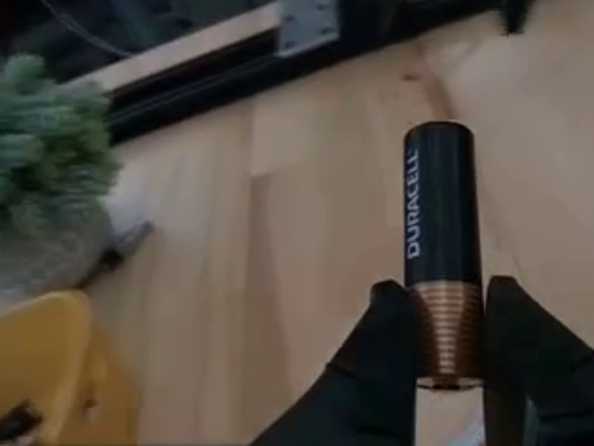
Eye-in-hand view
* **width of the duracell battery in scene:** 13mm
* **camera proximity the yellow bin vs the duracell battery:** The duracell battery
